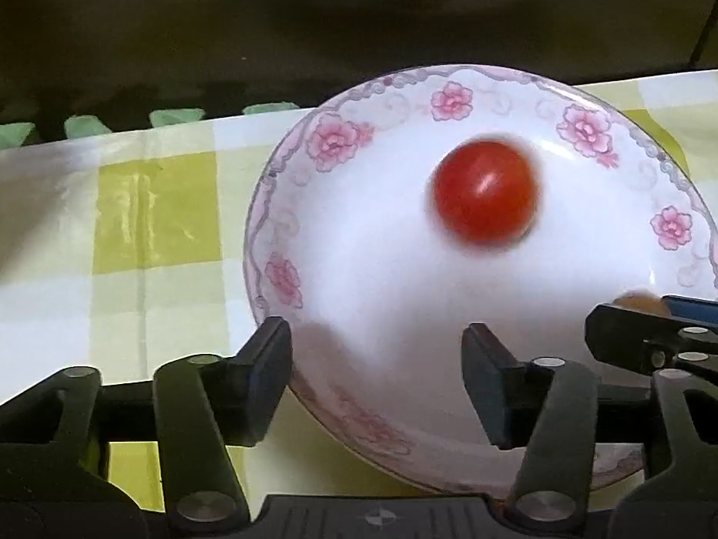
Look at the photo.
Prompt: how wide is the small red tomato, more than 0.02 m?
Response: Yes

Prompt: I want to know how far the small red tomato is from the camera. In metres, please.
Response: 0.221

